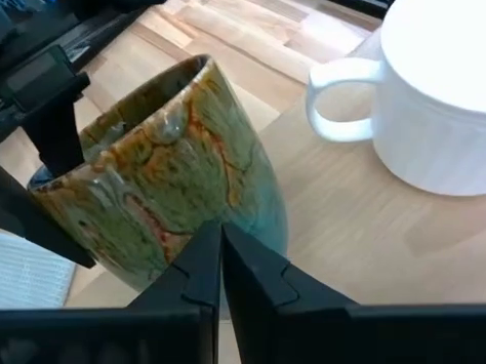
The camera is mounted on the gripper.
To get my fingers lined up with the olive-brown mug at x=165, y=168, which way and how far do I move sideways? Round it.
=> 2 centimetres to the left
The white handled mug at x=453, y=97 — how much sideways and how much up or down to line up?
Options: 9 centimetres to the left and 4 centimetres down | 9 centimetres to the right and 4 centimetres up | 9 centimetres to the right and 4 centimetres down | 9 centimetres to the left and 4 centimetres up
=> 9 centimetres to the right and 4 centimetres up
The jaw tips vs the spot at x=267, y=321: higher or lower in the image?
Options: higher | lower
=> higher
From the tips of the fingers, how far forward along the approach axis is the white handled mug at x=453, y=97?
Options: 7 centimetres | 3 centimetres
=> 3 centimetres
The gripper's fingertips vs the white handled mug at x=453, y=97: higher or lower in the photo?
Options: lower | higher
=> lower
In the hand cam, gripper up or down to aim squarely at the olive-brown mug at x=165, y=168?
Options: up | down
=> up
